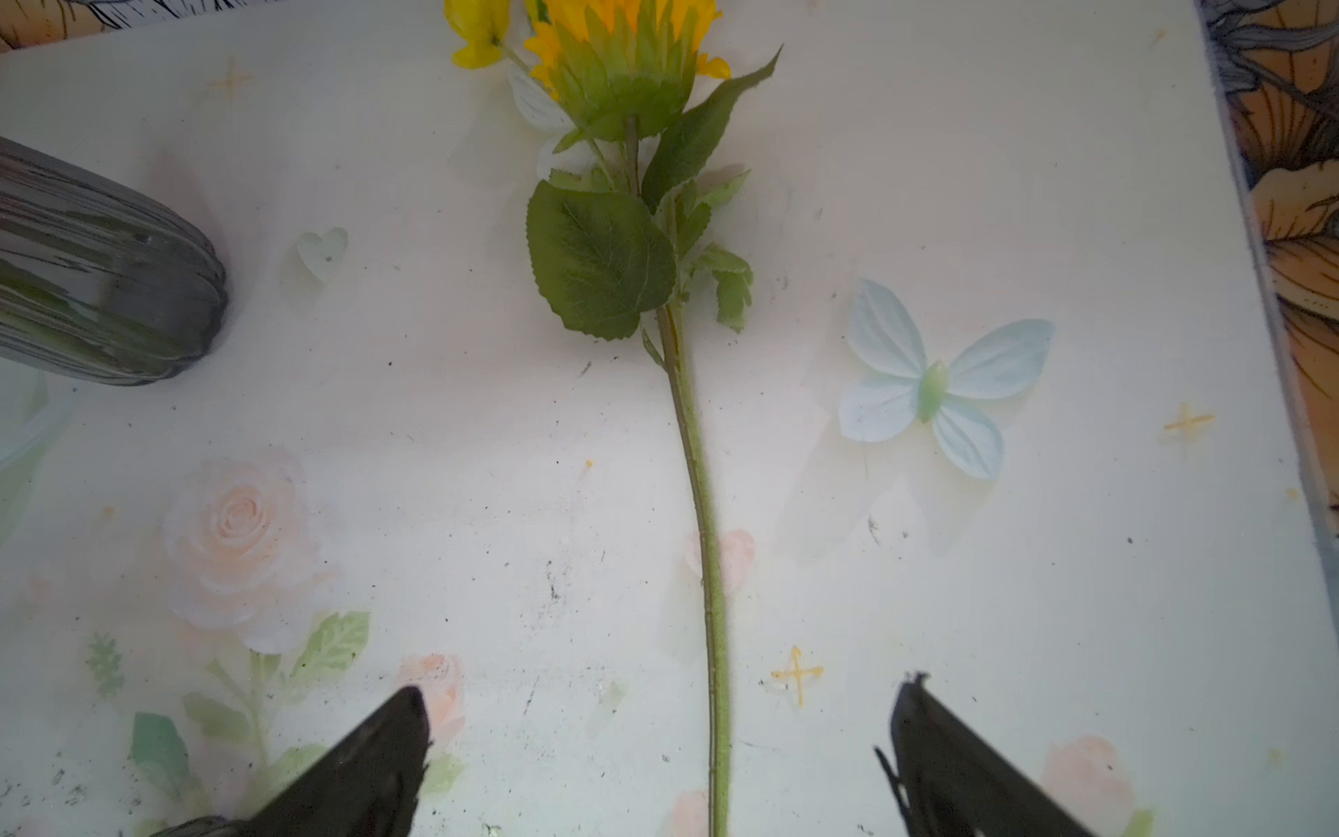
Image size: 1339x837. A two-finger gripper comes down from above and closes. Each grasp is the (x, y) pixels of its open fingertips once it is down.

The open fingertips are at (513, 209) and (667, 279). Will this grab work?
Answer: No

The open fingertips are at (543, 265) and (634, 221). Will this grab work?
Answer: No

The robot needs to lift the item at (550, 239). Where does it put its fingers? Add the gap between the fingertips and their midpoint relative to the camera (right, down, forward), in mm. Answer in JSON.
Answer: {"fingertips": [[522, 270], [693, 259]], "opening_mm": 85, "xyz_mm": [-25, -79, 230]}

